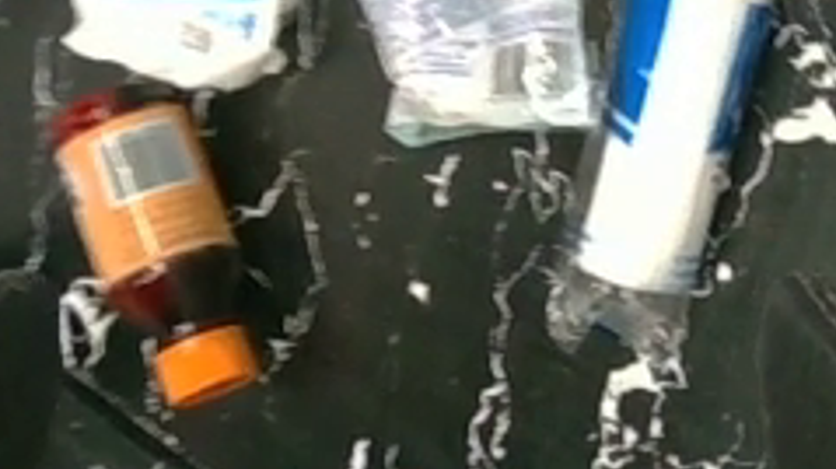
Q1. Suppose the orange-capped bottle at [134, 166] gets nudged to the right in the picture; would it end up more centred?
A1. yes

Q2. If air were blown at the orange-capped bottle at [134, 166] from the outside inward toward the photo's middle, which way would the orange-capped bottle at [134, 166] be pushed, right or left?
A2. right

